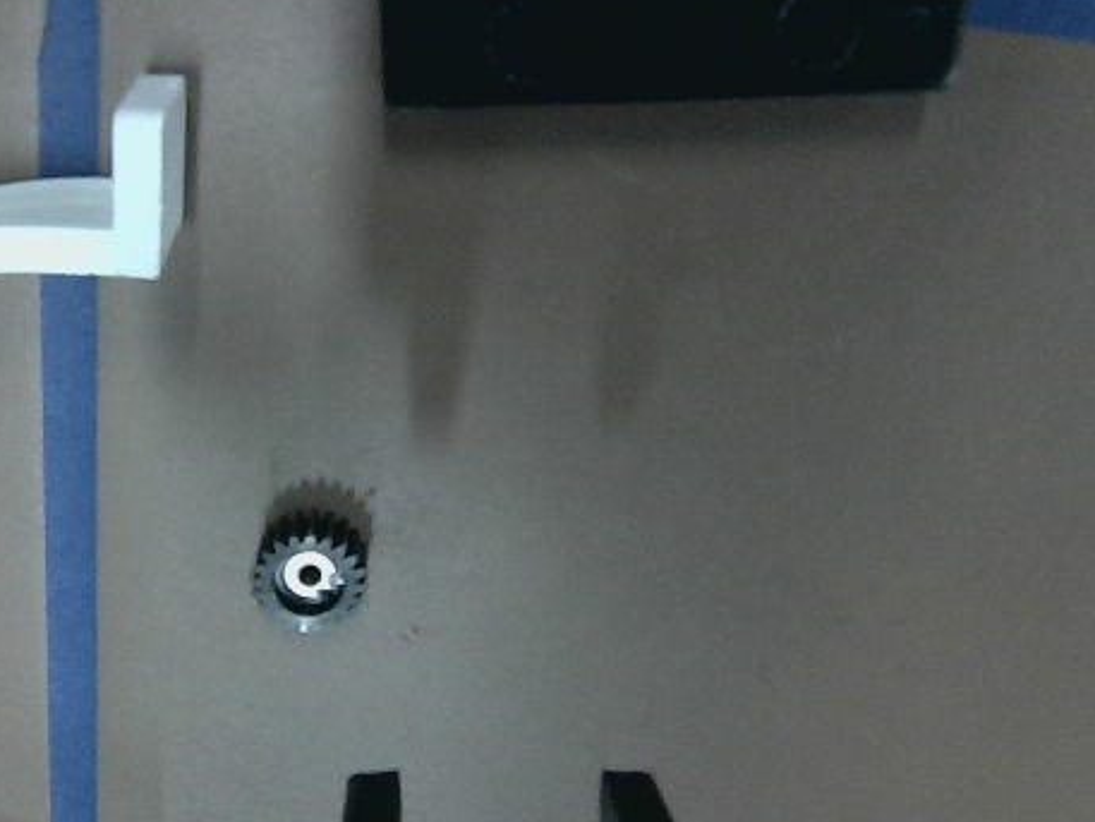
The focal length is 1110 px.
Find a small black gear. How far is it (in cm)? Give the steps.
Position in the image: (307, 571)
Edges: (309, 511), (309, 631)
Span in the image = 631 - 511 = 120 px
Real span ≈ 2.3 cm
Distance = focal length × real span / span in the image = 1110 × 2.3 / 120 = 21.3 cm
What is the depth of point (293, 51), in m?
0.180
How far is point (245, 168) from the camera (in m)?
0.187
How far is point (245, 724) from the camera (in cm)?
23.3
